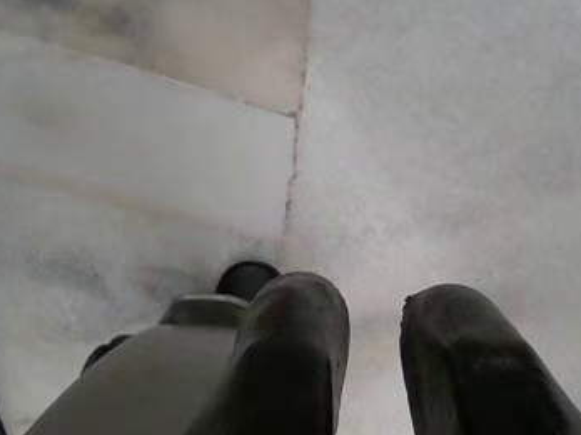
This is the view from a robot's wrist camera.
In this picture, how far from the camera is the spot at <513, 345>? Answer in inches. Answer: Roughly 2.9 inches.
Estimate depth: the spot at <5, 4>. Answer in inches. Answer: Roughly 24.5 inches.
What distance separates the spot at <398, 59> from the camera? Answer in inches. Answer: Roughly 24.0 inches.
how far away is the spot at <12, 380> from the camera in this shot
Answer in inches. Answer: Roughly 25.0 inches.
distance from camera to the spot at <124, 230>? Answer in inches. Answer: Roughly 24.6 inches.
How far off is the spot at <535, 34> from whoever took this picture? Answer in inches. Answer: Roughly 23.8 inches.
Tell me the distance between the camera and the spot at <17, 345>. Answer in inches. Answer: Roughly 24.9 inches.
